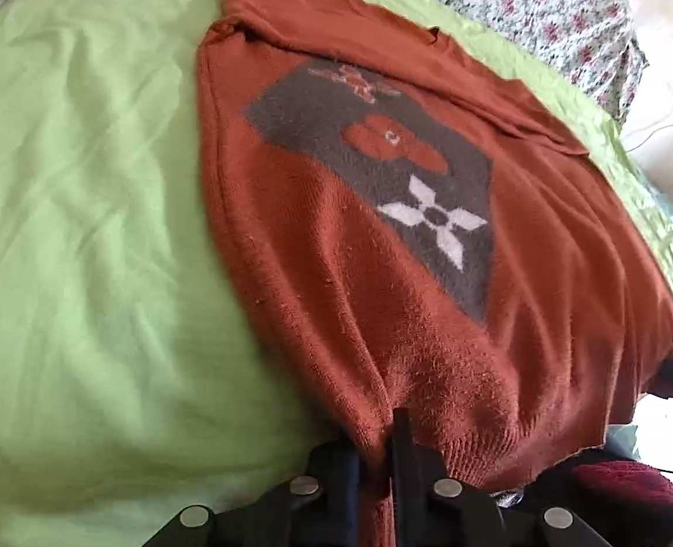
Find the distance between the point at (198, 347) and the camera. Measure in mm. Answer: 112 millimeters
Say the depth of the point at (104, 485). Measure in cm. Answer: 7.7 centimeters
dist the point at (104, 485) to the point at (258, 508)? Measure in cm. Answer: 5.7 centimeters
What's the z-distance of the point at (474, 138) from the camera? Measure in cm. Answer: 26.4 centimeters
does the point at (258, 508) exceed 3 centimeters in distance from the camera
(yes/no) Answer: Yes
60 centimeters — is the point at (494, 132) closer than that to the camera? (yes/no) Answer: Yes
